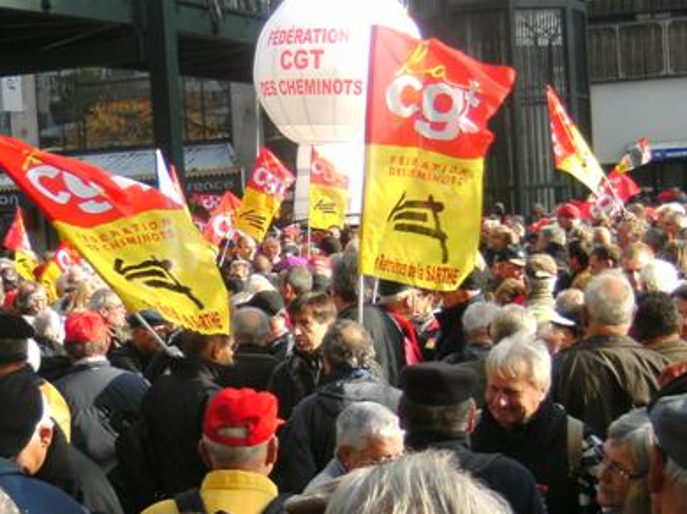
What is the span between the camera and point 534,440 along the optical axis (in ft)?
17.6

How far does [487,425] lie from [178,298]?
2.05m

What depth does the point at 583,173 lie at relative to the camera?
15.5 meters

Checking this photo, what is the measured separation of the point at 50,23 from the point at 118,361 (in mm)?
20708

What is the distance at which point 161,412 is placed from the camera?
263 inches

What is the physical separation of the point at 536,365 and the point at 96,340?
108 inches

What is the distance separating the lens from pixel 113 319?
969 cm

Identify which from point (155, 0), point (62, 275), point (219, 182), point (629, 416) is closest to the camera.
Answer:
point (629, 416)

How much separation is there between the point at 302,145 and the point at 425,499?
1662 cm

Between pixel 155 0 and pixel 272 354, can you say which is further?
pixel 155 0

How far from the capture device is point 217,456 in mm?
4640

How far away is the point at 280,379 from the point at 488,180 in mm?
24486

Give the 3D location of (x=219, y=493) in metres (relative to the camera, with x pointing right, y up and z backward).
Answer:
(-0.38, -0.72, -4.54)

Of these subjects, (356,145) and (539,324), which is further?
(356,145)

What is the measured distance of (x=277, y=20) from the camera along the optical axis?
1974 cm

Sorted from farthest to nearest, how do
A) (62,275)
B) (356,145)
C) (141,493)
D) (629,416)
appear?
(356,145), (62,275), (141,493), (629,416)

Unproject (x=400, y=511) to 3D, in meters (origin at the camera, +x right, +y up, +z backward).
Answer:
(0.10, -0.47, -2.74)

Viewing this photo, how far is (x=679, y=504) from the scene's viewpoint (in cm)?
355

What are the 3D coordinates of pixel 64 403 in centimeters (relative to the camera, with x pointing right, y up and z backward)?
(-126, -66, -667)

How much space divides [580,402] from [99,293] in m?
4.55

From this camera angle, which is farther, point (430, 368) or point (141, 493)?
point (141, 493)

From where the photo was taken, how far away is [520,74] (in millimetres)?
31428

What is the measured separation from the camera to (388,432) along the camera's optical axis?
4535mm
